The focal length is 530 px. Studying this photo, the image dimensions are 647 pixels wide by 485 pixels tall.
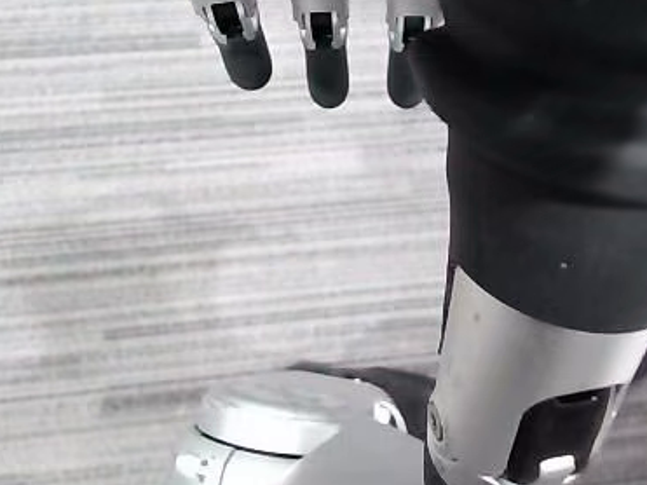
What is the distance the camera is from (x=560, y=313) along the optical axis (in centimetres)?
6.8

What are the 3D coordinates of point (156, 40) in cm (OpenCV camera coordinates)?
(-19.2, -23.5, 63.3)

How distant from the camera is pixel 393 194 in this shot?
595 mm

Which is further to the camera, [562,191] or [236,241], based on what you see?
[236,241]

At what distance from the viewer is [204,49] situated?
62.9 centimetres

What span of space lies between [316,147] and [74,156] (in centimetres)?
26.2

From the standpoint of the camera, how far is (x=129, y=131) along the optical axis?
610mm

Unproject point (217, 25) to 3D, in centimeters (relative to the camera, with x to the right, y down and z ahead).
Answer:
(-3.1, -6.5, 16.1)

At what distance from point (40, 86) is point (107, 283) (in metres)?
0.24

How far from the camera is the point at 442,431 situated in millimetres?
95

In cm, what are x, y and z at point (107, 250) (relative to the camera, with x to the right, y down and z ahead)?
(-22.4, 0.7, 58.3)

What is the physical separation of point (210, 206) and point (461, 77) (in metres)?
0.55

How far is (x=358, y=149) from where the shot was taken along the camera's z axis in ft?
1.99

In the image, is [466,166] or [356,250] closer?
[466,166]

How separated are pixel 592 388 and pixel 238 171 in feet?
1.81

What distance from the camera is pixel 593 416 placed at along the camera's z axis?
0.08 metres

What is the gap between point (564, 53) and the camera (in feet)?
0.17

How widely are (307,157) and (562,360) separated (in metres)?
0.55

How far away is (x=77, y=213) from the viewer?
59.2 cm

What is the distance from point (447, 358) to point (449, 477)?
2.7cm

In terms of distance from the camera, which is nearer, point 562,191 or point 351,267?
point 562,191
